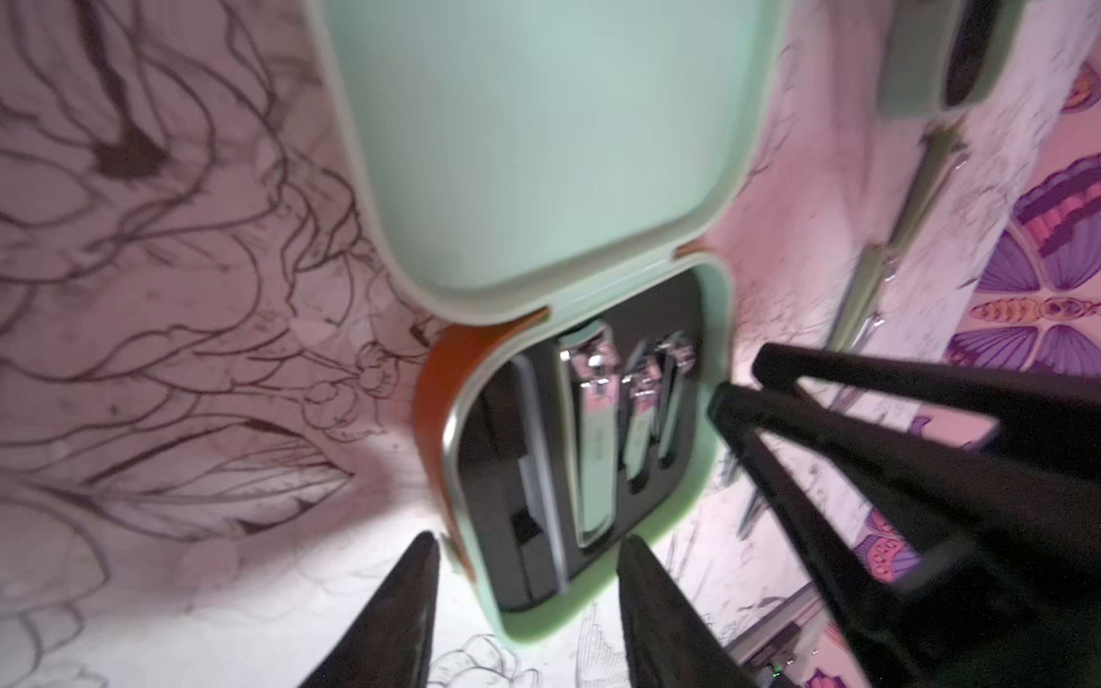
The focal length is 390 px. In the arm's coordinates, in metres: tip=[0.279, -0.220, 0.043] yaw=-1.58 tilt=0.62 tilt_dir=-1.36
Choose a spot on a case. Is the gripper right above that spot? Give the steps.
Case: pixel (548, 132)
Where the gripper would land: (500, 516)
Error right in the picture ~ 0.007 m
Error up in the picture ~ 0.089 m
Picture right, in the arm's axes = (cos(yaw), sin(yaw)) = (cos(-1.58), sin(-1.58)) = (-0.009, -1.000)
Picture up, in the arm's axes = (-sin(yaw), cos(yaw)) = (1.000, -0.009)
Move = error right * picture right + error up * picture up = 0.007 * (-0.009, -1.000) + 0.089 * (1.000, -0.009) = (0.089, -0.008) m
Target = tip + move = (0.279, -0.220) + (0.089, -0.008) = (0.368, -0.228) m
Length of the move = sqrt(0.089**2 + (-0.008)**2) = 0.089 m
Lined up (within 0.02 m)? 0.089 >= 0.02, so no
